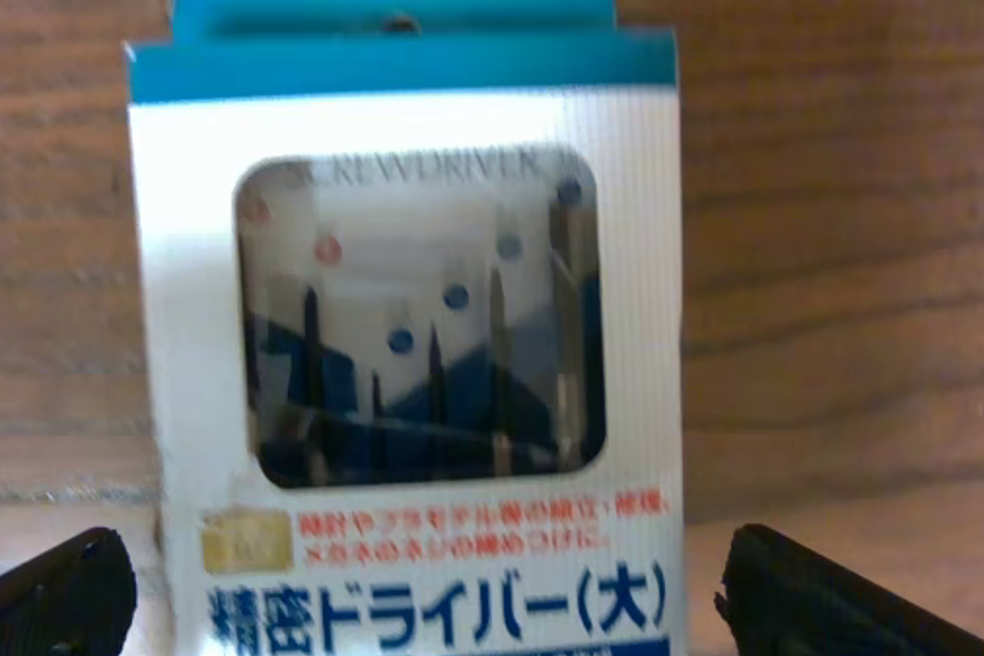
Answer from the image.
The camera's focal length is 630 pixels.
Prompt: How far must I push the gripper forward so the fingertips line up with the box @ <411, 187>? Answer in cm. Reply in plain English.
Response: The along-axis distance from the fingertips to the box @ <411, 187> works out to 2.7 centimetres.

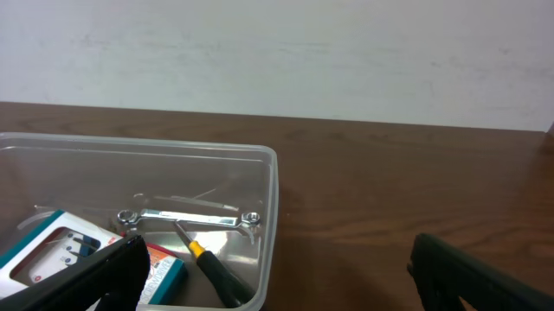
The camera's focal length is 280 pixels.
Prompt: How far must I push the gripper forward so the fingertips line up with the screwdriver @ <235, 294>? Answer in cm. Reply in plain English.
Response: The along-axis distance from the fingertips to the screwdriver @ <235, 294> works out to 9.7 centimetres.

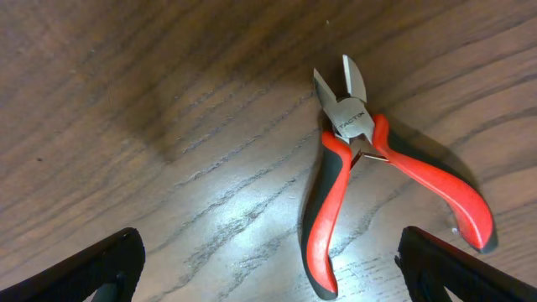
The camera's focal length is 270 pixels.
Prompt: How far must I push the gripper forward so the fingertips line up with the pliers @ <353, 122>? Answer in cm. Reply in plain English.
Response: The along-axis distance from the fingertips to the pliers @ <353, 122> works out to 2.4 centimetres.

